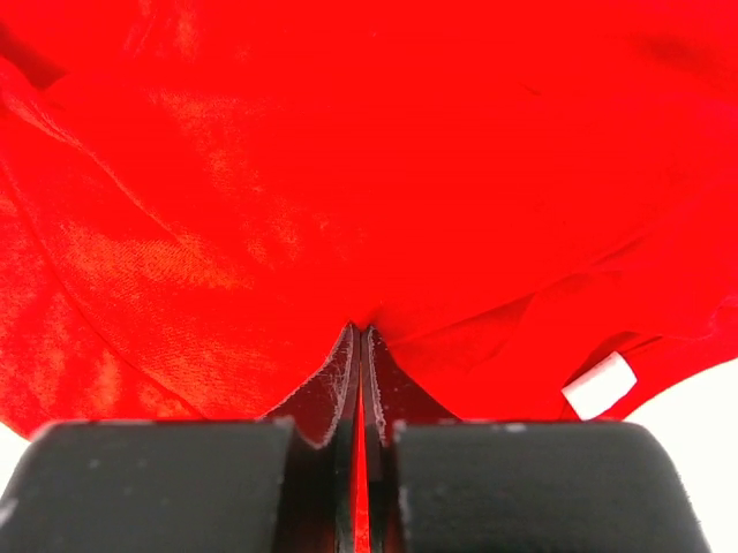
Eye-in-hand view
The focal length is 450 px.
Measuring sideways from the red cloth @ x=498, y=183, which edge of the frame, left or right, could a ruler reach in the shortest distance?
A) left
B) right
B) right
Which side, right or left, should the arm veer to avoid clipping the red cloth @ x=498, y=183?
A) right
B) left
B) left
